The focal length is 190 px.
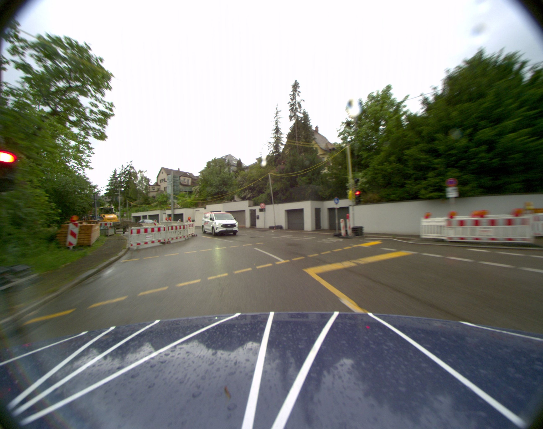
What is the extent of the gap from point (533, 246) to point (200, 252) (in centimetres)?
1290

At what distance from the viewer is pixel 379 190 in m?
13.3

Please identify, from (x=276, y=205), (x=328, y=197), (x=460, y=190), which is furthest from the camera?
(x=276, y=205)

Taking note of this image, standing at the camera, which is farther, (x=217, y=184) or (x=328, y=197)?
(x=217, y=184)

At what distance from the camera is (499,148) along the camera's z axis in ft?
26.0

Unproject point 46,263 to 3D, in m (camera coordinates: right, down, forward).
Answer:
(-7.25, 1.50, 6.12)

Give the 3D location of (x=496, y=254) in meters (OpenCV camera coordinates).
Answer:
(7.74, 1.30, 6.60)

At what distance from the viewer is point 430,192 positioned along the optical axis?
1033 cm

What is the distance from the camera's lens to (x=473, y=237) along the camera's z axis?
25.8 ft

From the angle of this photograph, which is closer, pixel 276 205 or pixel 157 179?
pixel 276 205

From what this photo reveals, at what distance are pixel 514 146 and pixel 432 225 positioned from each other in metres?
4.16

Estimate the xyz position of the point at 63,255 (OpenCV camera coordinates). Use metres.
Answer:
(-8.20, 1.51, 7.46)

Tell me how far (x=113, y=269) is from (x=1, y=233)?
3.03m

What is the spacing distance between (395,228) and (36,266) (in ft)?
53.2

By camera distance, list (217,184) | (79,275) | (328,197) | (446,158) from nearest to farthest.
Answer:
(79,275) → (446,158) → (328,197) → (217,184)

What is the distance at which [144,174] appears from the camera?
190ft

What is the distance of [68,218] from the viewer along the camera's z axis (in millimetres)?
13719

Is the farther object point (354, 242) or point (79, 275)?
point (354, 242)

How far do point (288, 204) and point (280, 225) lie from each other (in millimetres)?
2532

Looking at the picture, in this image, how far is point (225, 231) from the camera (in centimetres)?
1497

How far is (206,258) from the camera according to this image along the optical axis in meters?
7.64

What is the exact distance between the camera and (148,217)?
4233cm

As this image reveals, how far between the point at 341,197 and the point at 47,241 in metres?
21.3
